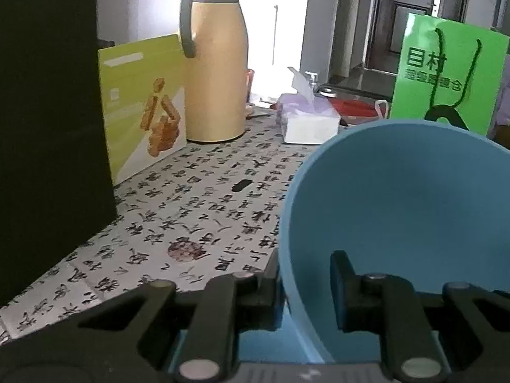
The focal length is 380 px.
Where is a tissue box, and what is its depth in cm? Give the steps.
Pixel: (305, 123)
Edges: (308, 100), (308, 144)
Span in pixels = 144 - 100 = 44 px
Actual span ≈ 8.5 cm
Distance from the camera = focal length × actual span / span in pixels = 380 × 8.5 / 44 = 73.4 cm
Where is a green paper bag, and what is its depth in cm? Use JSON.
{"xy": [449, 75], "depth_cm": 61.0}
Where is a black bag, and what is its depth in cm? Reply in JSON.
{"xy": [11, 182], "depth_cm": 29.4}
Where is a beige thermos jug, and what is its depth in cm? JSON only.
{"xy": [212, 22], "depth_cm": 61.9}
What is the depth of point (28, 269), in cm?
32.6
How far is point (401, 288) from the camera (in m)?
0.097
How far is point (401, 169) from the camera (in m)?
0.200
